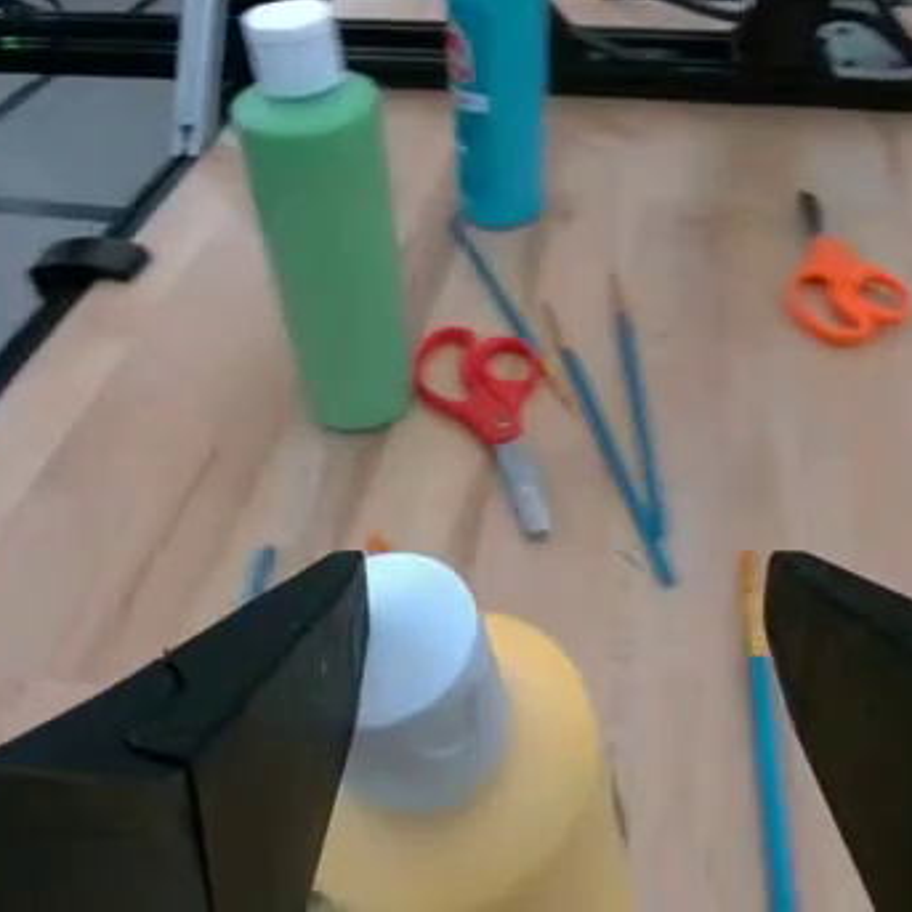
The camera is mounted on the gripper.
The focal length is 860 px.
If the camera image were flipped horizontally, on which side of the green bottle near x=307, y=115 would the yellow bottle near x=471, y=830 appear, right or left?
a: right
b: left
b
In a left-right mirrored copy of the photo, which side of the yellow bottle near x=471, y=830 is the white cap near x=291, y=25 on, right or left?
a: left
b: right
b
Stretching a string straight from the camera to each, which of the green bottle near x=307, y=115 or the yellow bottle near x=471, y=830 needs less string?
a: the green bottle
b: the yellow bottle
b
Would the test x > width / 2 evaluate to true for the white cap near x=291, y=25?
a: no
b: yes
a
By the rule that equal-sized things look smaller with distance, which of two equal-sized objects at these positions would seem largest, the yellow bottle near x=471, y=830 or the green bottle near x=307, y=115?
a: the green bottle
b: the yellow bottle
b
